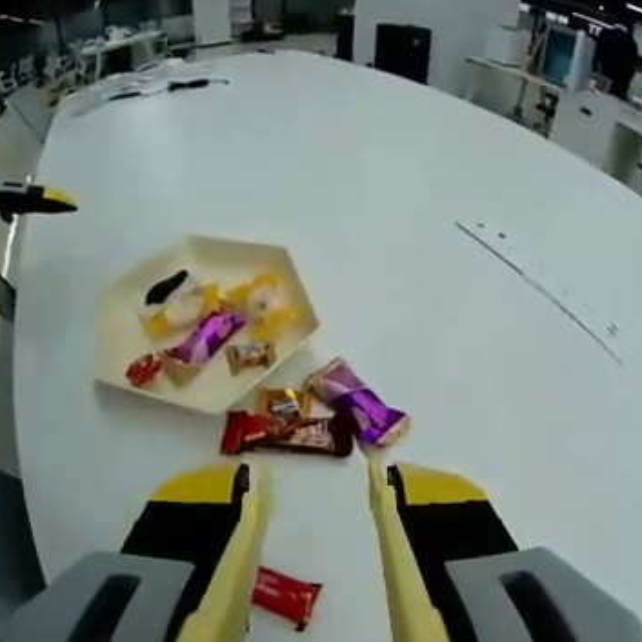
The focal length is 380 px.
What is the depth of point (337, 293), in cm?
40.0
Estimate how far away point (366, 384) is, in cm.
32.0
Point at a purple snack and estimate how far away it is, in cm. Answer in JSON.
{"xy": [377, 424], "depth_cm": 28.0}
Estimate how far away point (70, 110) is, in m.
1.026
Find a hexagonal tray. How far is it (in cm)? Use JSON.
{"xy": [228, 262], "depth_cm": 41.1}
